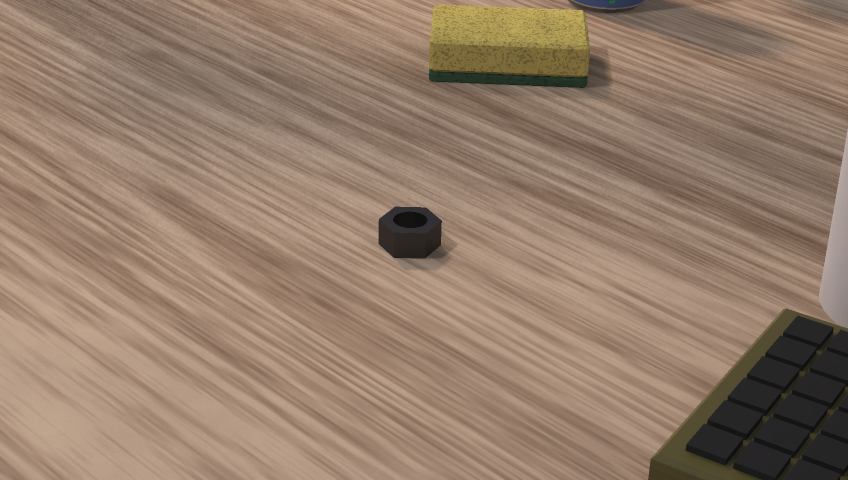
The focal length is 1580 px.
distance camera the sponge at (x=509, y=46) It's about 902mm away.
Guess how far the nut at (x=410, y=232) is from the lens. 729mm.
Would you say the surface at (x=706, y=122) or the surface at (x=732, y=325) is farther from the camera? The surface at (x=706, y=122), I'd say.
